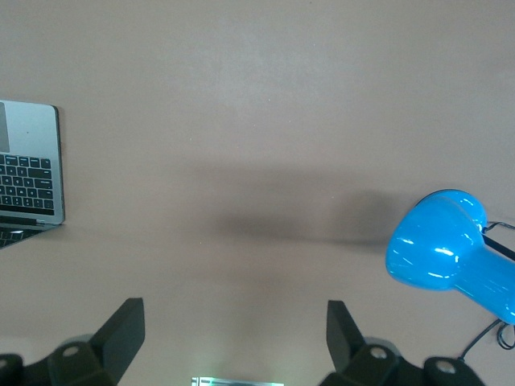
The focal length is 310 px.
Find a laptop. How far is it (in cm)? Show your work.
Pixel: (30, 174)
Edge pixels: (32, 103), (32, 236)
Size in pixels = 236 − 103 = 133 px
Real size ≈ 22.4 cm
Distance = focal length × real size ÷ size in pixels = 310 × 22.4 ÷ 133 = 52.2 cm
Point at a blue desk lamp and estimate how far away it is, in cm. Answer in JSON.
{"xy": [438, 252], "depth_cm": 32.4}
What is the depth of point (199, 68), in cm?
50.7
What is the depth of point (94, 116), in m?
0.527
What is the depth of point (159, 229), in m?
0.577
